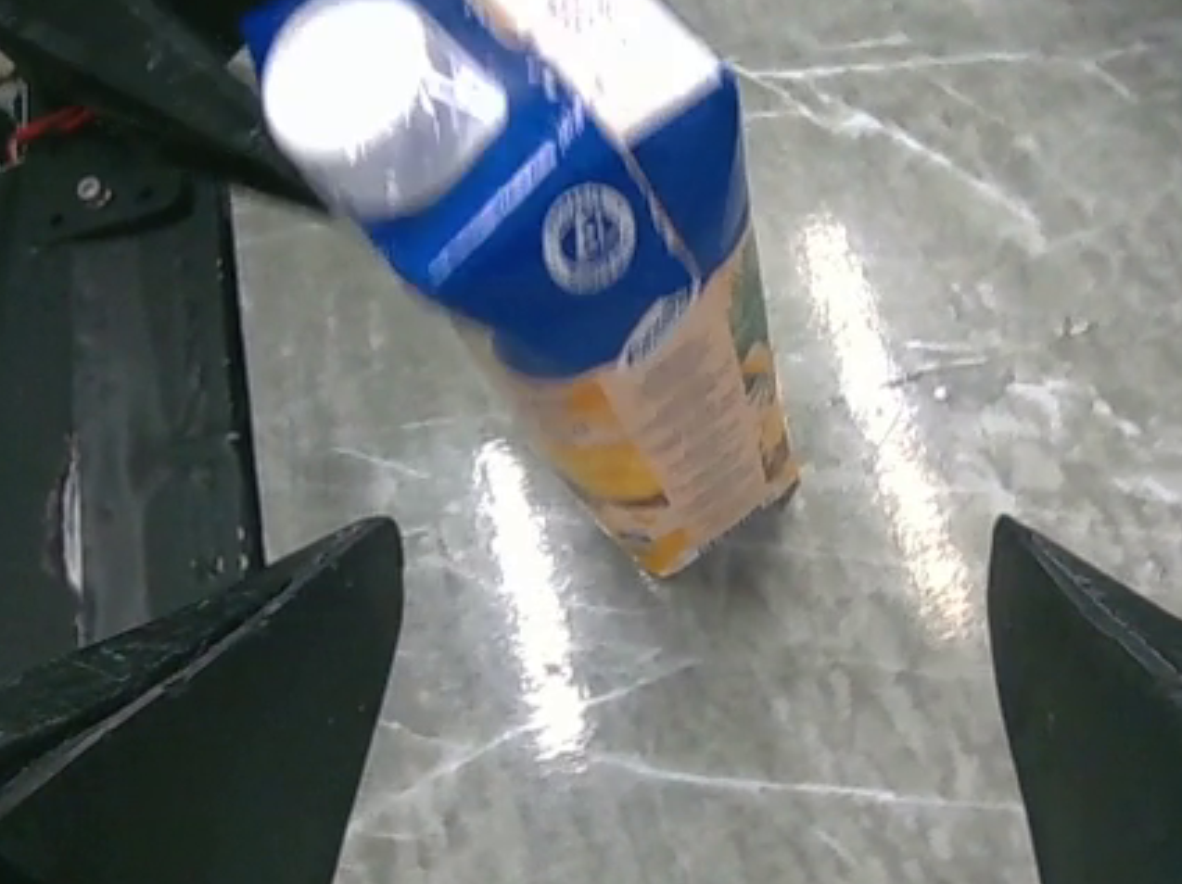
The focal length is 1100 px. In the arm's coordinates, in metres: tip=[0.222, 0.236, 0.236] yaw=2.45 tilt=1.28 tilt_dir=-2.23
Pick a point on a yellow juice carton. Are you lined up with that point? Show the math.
Yellow juice carton: at (479, 84)
Spot straight below the gripper: (800, 739)
Error right in the image ≈ -0.032 m
Error up in the image ≈ 0.072 m
Image right, in the arm's axes = (cos(yaw), sin(yaw)) = (cos(2.45), sin(2.45)) = (-0.770, 0.638)
Image up, in the arm's axes = (-sin(yaw), cos(yaw)) = (-0.638, -0.770)
Move = error right × image right + error up × image up = -0.032 × (-0.770, 0.638) + 0.072 × (-0.638, -0.770) = (-0.021, -0.076) m
Target = tip + move = (0.222, 0.236) + (-0.021, -0.076) = (0.201, 0.160) m
Length of the move = √((-0.021)² + (-0.076)²) = 0.079 m
Lined up (within 0.02 m)? 0.079 ≥ 0.02, so no
